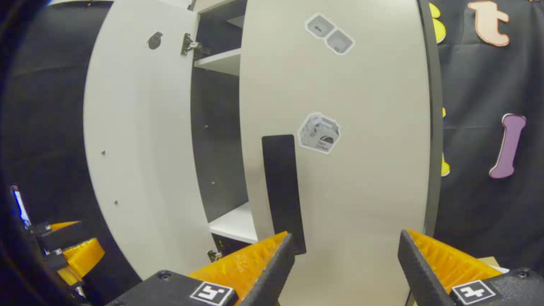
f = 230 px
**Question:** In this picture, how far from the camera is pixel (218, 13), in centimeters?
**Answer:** About 46.2 centimeters

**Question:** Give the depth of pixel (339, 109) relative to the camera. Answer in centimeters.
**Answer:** About 27.2 centimeters

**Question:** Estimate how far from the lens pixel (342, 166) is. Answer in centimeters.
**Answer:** About 28.6 centimeters

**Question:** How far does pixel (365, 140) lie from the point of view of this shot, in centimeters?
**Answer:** About 27.7 centimeters

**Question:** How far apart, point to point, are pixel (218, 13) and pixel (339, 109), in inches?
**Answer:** About 17.5 inches

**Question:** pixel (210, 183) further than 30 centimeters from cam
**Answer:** Yes

